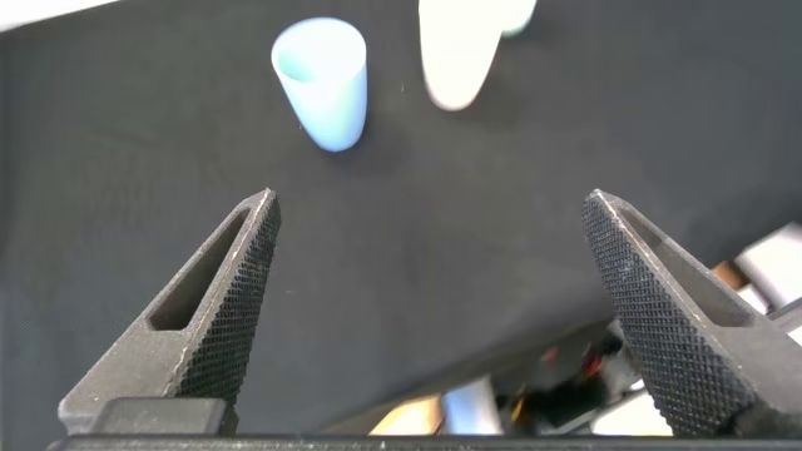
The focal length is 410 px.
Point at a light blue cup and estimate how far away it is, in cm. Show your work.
Pixel: (318, 55)
Edges: (282, 84), (366, 84)
Size in the image = 366 - 282 = 84 px
Physical size: about 6.9 cm
Depth = focal length * physical size / size in the image = 410 * 6.9 / 84 = 33.7 cm
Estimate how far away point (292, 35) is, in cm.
34.7
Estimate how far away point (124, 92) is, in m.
0.46
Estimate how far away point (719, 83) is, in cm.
43.0
